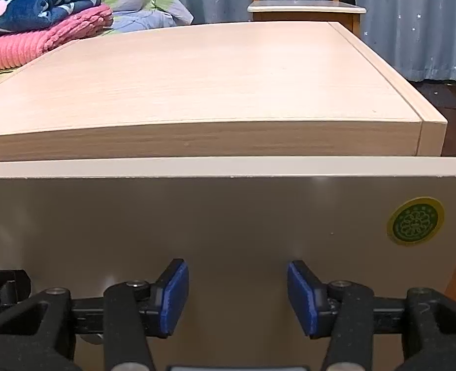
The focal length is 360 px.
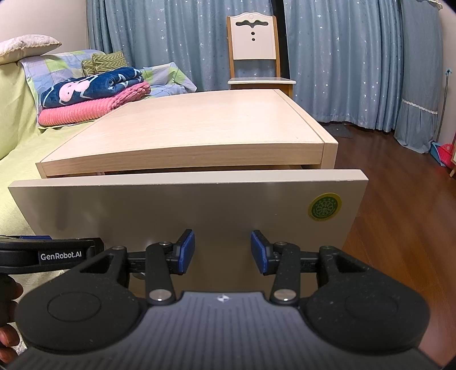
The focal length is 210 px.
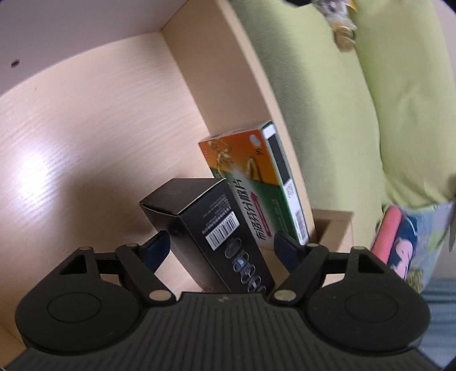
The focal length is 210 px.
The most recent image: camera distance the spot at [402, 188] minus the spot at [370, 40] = 20.5 centimetres
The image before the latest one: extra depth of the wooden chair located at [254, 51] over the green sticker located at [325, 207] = 122.4 centimetres
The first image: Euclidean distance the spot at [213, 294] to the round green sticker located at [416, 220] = 9.3 centimetres
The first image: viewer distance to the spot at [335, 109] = 19.3 centimetres
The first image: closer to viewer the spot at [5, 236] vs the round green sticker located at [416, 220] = the round green sticker located at [416, 220]
